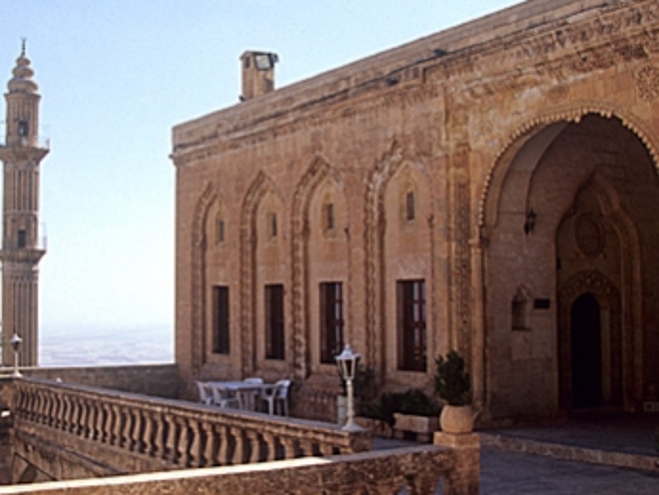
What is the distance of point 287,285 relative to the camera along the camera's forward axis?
19.0m

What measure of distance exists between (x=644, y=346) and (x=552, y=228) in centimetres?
293

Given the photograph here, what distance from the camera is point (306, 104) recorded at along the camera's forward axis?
60.0 ft

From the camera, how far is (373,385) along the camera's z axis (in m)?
16.7

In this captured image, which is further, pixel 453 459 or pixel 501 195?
pixel 501 195

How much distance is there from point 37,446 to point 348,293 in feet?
19.3

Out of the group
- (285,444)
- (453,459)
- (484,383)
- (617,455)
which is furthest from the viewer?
(484,383)

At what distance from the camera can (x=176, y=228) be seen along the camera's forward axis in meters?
22.9

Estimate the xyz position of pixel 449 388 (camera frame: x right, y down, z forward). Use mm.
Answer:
(1386, 1636, 11864)

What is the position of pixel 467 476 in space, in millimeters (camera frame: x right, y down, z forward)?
(944, 1580, 7080)

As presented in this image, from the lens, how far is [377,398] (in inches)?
652

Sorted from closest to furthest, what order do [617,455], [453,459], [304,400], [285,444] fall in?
1. [453,459]
2. [285,444]
3. [617,455]
4. [304,400]

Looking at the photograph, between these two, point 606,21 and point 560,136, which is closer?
point 606,21

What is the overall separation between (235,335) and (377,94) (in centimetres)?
639

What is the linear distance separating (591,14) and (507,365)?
521 cm

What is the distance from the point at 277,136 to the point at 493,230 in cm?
577

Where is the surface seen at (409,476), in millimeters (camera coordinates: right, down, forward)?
(525, 1509, 6738)

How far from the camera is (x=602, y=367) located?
1702cm

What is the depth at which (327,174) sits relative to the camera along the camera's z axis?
18088mm

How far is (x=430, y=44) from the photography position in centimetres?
1573

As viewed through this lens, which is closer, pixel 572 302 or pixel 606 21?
pixel 606 21

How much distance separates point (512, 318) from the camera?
15.4 m

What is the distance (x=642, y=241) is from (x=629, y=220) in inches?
19.1
